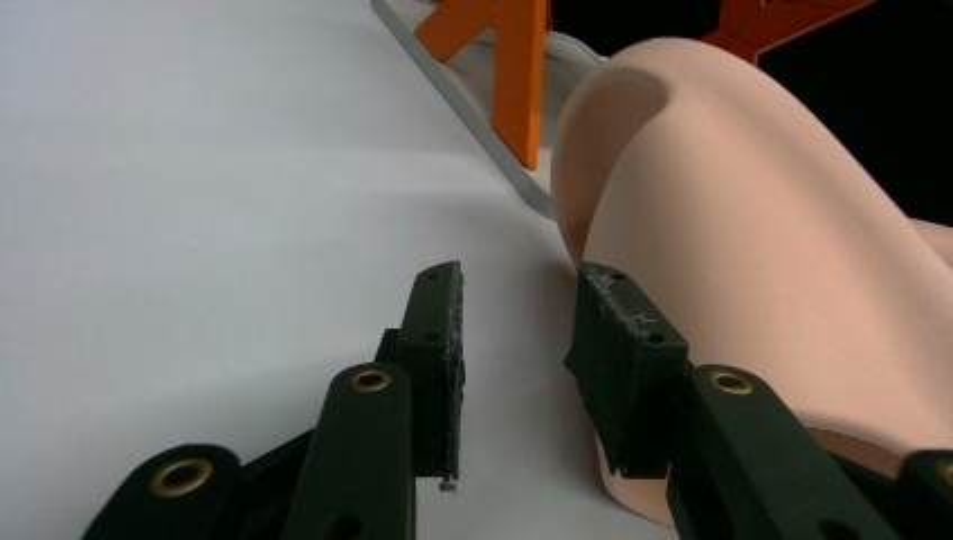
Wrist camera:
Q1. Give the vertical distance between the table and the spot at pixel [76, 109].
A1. It's 0.000 metres up.

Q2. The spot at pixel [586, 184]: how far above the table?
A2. It's 0.047 metres up.

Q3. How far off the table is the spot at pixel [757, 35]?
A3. Its height is 0.097 metres.

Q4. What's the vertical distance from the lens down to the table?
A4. The camera is at 0.128 metres.

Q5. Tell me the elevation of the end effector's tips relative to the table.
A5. The tips are 0.054 metres up.

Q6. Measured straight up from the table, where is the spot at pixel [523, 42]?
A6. It's 0.059 metres up.

